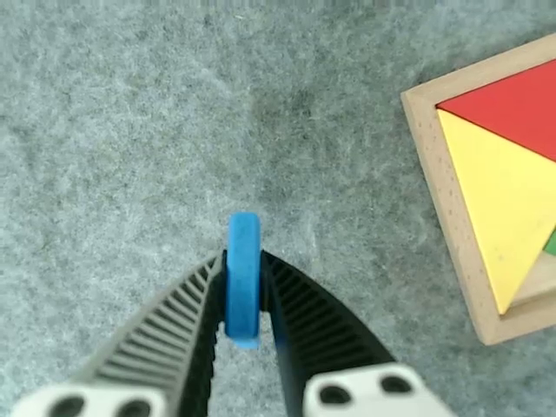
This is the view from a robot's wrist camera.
Operator: Is it more than 0.2 metres from the camera to the spot at pixel x=362, y=21? Answer yes or no.
Robot: No.
Operator: Checking: how far is the spot at pixel x=548, y=99 from my camera right now (meters)? Leave out the unit.
Robot: 0.152
Operator: For the log: distance between the spot at pixel x=448, y=51 and the spot at pixel x=484, y=334 (meters)? Leave out the unit.
Robot: 0.117
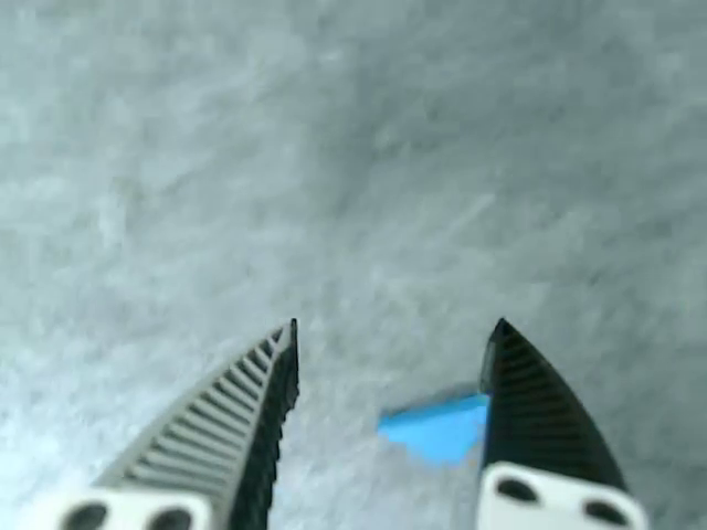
Operator: Is it more than 0.07 metres from the camera to the spot at pixel x=399, y=226? Answer yes or no.
Robot: Yes.
Operator: Checking: how far is the spot at pixel x=356, y=504 from my camera right now (meters)? Leave out the unit.
Robot: 0.203
Operator: For the log: distance between the spot at pixel x=689, y=154 and the spot at pixel x=177, y=195 (meters)? Leave out the unit.
Robot: 0.153
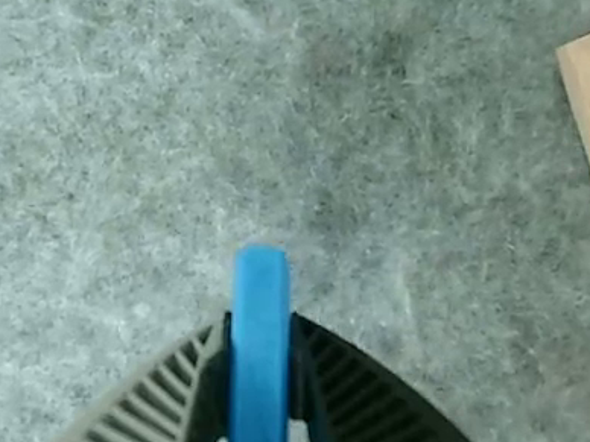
Operator: Is it more than 0.092 metres from the camera to the spot at pixel x=350, y=295? Answer yes or no.
Robot: Yes.
Operator: Checking: how far is the spot at pixel x=123, y=169 from my camera right now (meters)? Leave out the unit.
Robot: 0.160
Operator: For the log: distance between the spot at pixel x=123, y=169 and the spot at pixel x=87, y=79 (meters)? Leave out the unit.
Robot: 0.022
